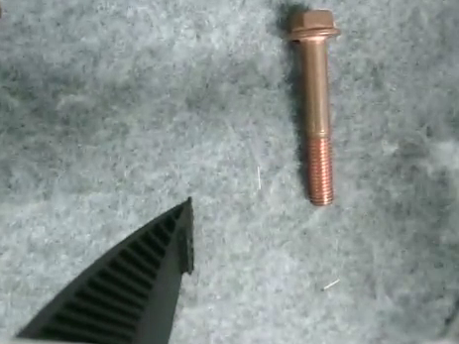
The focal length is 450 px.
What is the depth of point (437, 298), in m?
0.192
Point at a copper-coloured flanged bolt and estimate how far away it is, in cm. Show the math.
Pixel: (313, 27)
Edges: (309, 182), (315, 10)
Apparent size = sqrt((315 - 309)^2 + (182 - 10)^2) = 172 px
Real size: about 6.7 cm
Depth = focal length * real size / apparent size = 450 * 6.7 / 172 = 17.5 cm
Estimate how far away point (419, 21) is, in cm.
18.4
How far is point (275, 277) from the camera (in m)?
0.181
